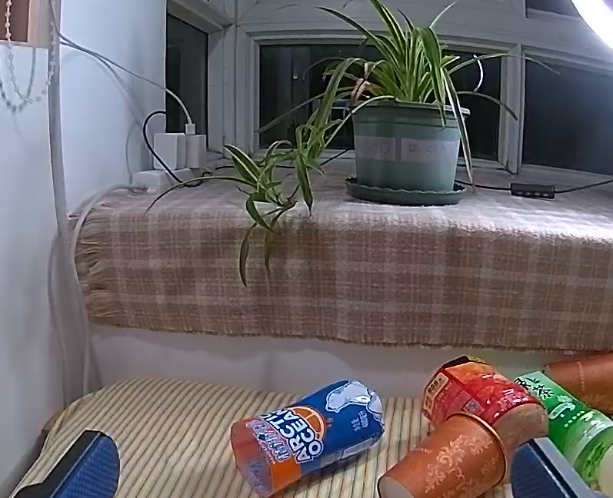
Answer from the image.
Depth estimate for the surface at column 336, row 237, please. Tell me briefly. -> 465mm.
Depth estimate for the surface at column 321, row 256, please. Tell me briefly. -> 471mm.
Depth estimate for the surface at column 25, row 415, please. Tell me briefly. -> 422mm.
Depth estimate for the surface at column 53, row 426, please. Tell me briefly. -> 458mm.
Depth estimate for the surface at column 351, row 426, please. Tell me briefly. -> 369mm.
